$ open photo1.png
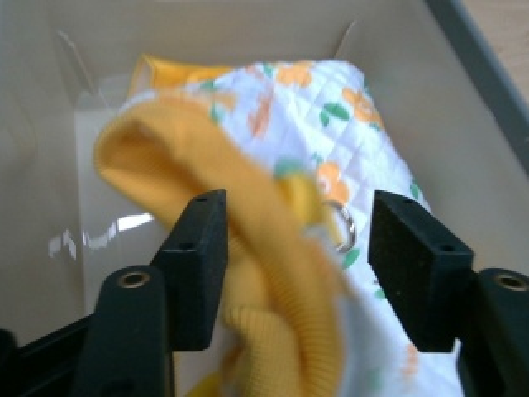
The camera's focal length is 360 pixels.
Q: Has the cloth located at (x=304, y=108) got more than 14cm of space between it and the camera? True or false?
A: True.
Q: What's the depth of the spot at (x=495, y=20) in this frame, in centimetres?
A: I'd estimate 31.2cm.
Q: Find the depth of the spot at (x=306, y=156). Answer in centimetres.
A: Around 16.7cm.
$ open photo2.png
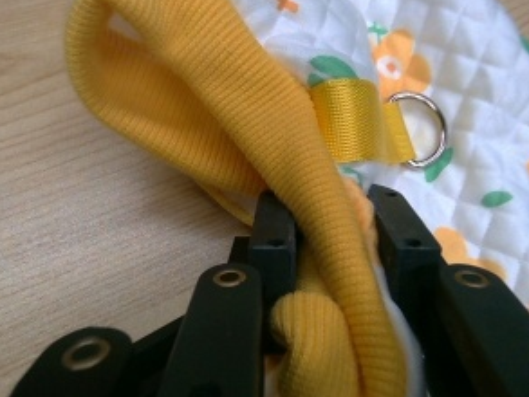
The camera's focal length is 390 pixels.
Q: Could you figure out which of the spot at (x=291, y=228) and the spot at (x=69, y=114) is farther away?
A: The farther one is the spot at (x=69, y=114).
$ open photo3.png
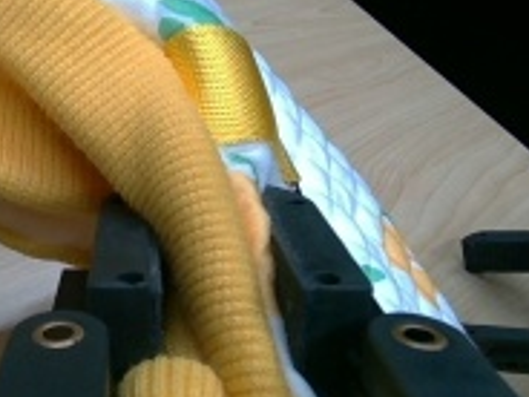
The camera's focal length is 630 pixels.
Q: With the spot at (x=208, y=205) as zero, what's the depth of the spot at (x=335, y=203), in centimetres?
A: Around 3.7cm deeper.
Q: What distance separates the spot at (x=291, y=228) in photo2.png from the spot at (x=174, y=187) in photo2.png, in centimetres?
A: Approximately 5.3cm.
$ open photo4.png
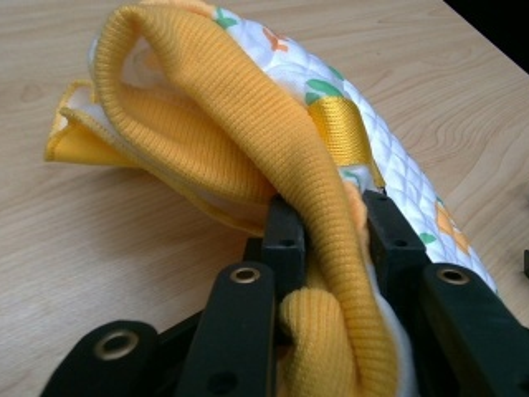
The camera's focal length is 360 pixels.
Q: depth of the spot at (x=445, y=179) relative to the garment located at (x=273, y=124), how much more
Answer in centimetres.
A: 15.3cm, approximately.
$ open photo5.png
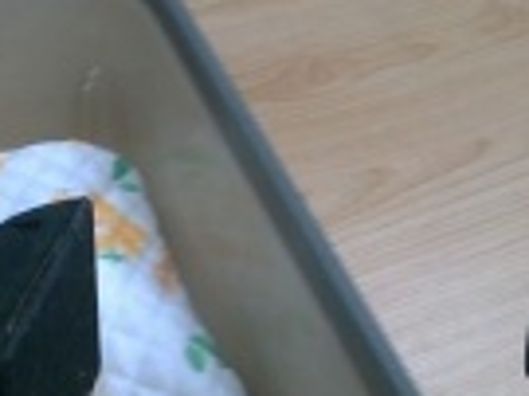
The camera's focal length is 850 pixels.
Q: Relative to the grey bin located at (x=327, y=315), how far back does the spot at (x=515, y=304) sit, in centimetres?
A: by 10.7cm
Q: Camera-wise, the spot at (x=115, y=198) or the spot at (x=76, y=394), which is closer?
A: The spot at (x=76, y=394), it seems.
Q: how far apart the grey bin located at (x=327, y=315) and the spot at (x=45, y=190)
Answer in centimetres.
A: It comes to 9.6cm.
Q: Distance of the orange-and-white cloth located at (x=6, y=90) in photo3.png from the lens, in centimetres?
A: That's 9.4cm.
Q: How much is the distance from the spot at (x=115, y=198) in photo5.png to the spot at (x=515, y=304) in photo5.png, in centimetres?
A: About 14.5cm, straight-line.
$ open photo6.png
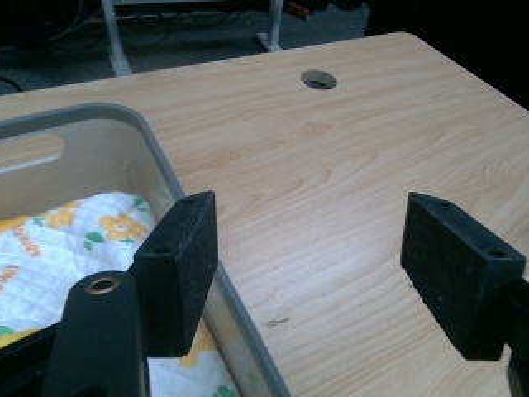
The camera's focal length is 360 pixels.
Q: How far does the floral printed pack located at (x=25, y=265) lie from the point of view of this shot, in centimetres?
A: The depth is 22.3cm.
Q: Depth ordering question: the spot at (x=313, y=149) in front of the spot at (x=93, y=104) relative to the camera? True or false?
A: False.
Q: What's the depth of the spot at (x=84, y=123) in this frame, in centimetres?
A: It's 26.1cm away.
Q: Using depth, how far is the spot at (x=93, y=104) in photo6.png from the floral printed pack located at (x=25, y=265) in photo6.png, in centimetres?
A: Estimated: 11.5cm.
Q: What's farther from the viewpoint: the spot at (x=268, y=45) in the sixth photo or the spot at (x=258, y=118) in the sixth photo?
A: That's the spot at (x=268, y=45) in the sixth photo.
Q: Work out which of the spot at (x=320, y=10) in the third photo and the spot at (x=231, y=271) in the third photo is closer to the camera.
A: The spot at (x=231, y=271) in the third photo, it seems.
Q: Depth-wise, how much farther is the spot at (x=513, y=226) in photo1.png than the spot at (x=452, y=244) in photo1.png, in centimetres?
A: 7.3cm, approximately.
